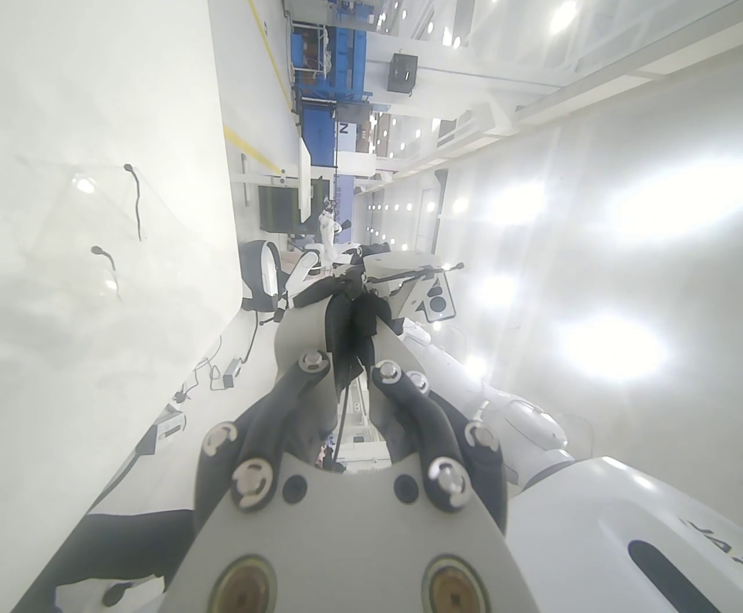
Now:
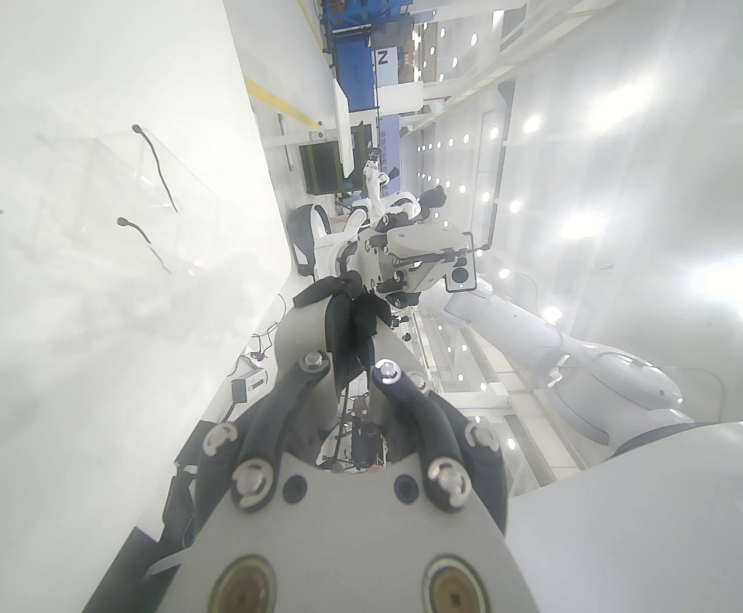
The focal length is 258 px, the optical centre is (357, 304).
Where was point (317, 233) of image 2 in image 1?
[266, 269]
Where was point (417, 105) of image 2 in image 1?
[370, 172]
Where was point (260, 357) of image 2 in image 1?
[180, 399]
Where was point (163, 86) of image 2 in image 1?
[151, 129]
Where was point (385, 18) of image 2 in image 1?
[348, 100]
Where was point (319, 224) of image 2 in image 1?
[270, 261]
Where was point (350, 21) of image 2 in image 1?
[318, 94]
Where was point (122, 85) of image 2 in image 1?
[114, 124]
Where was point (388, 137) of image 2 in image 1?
[343, 193]
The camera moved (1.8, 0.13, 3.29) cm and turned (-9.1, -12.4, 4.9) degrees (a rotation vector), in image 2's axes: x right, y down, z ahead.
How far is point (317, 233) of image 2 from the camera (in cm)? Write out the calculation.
Match in image 1: (266, 269)
Lens distortion: small
Without the rotation = (266, 269) rotated by (9.1, 12.4, -4.9) degrees = (319, 234)
Disparity in x = 319 − 317 = 2 px, too small to triangulate
Depth by eye ≈ 233.5 cm
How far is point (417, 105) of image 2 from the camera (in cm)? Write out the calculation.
Match in image 1: (370, 172)
Lens distortion: small
Without the rotation = (370, 172) rotated by (9.1, 12.4, -4.9) degrees = (417, 106)
Disparity in y = 106 − 105 = 1 px, too small to triangulate
Depth by eye ≈ 509.9 cm
